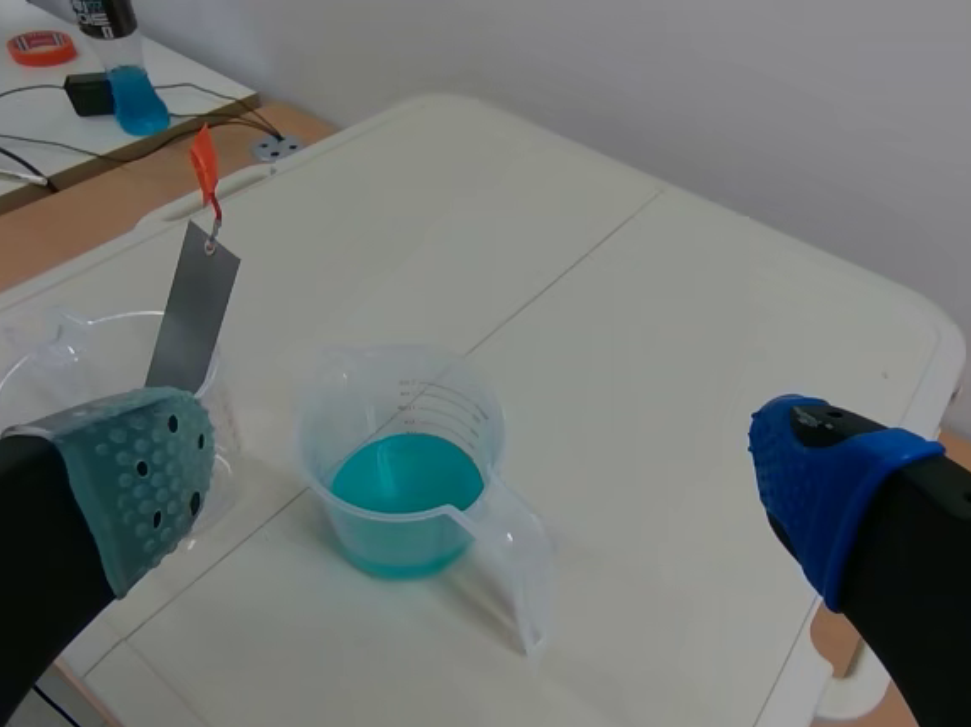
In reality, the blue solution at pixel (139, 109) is 2.2 inches wide.
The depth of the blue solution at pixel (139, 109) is 36.8 inches.
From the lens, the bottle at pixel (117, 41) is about 34.0 inches away.
